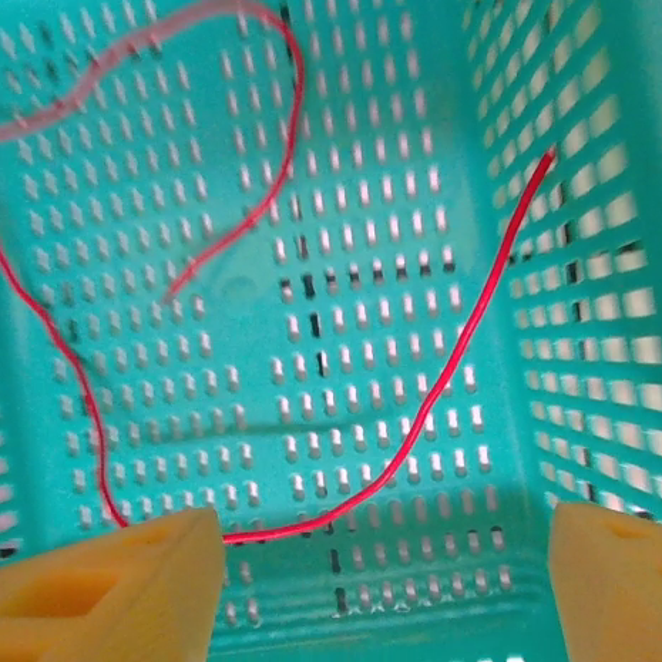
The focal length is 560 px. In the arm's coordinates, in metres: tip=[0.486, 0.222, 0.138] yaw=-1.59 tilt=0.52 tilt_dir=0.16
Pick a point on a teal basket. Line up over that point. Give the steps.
Teal basket: at (601, 265)
Where the gripper would land: (414, 440)
Gap right in the picture ≈ 0.050 m
Gap up in the picture ≈ 0.050 m
Picture right, in the arm's axes = (cos(yaw), sin(yaw)) = (cos(-1.59), sin(-1.59)) = (-0.019, -1.000)
Picture up, in the arm's axes = (-sin(yaw), cos(yaw)) = (1.000, -0.019)
Move = gap right × picture right + gap up × picture up = 0.050 × (-0.019, -1.000) + 0.050 × (1.000, -0.019) = (0.049, -0.051) m
Target = tip + move = (0.486, 0.222) + (0.049, -0.051) = (0.535, 0.171) m
Distance to move = √(0.049² + (-0.051)²) = 0.071 m
Lined up to begin with (within 0.02 m)? 0.071 ≥ 0.02, so no
